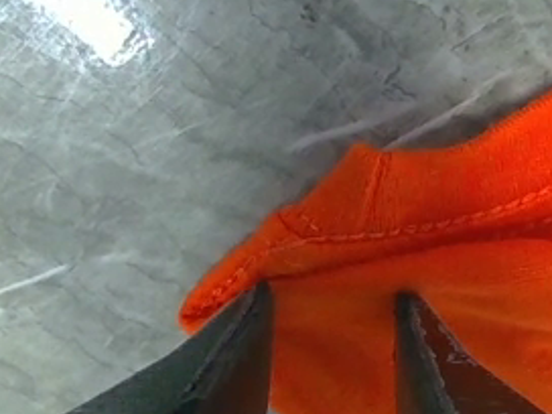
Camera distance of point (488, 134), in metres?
0.141
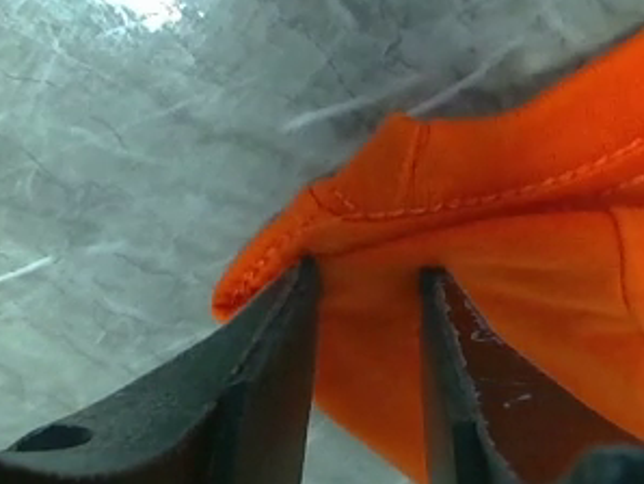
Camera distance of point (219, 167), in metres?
0.146
